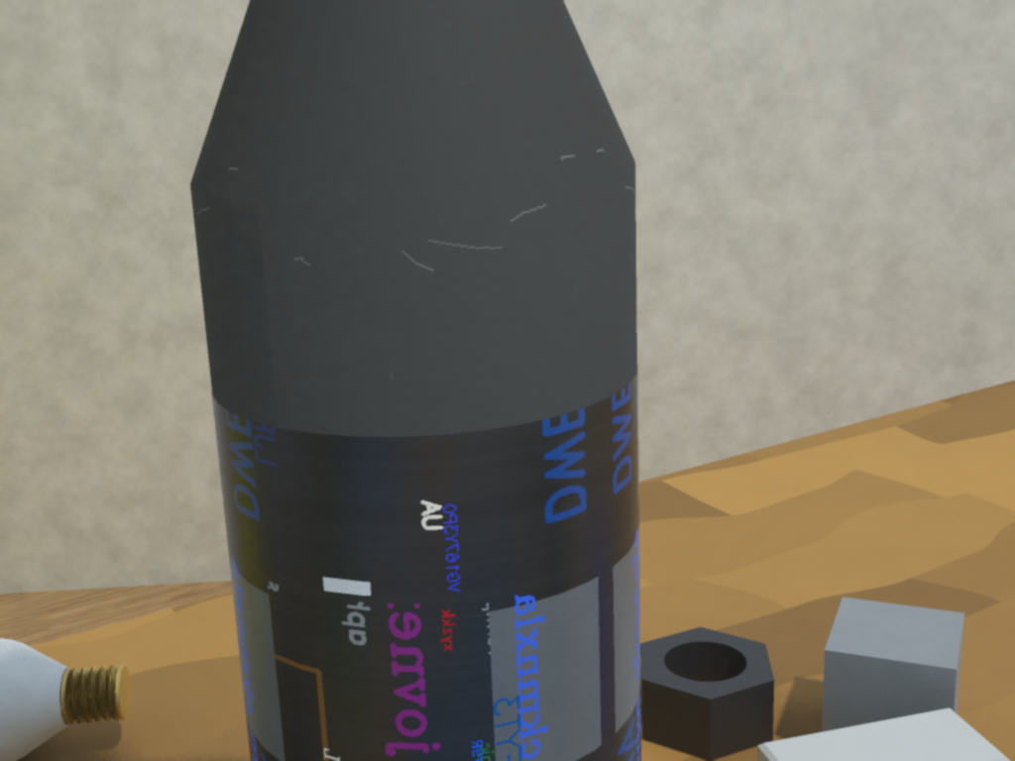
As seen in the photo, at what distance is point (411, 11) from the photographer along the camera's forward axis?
0.189 metres

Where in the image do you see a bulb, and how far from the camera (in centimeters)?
[53, 698], 37.6 centimeters

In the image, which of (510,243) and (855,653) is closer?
(510,243)

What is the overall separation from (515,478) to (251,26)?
82 millimetres

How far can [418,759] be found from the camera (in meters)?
0.212

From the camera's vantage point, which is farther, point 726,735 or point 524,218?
point 726,735

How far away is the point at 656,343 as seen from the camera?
252.4 cm

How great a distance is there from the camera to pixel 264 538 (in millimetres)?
212

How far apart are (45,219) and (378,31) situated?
2368mm

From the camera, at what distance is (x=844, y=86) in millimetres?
2406

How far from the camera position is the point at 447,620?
0.205 meters

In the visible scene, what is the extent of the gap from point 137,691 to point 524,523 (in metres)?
0.265

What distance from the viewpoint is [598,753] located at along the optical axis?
0.226m

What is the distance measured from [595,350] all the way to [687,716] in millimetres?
199

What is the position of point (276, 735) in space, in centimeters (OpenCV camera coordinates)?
(-4.0, 6.2, 22.4)

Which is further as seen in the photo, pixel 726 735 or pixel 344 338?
pixel 726 735

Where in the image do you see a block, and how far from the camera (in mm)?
(890,663), 355 mm

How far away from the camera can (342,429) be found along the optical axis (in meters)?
0.197

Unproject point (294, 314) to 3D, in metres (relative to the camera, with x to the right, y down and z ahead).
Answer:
(-0.032, -0.010, 0.195)
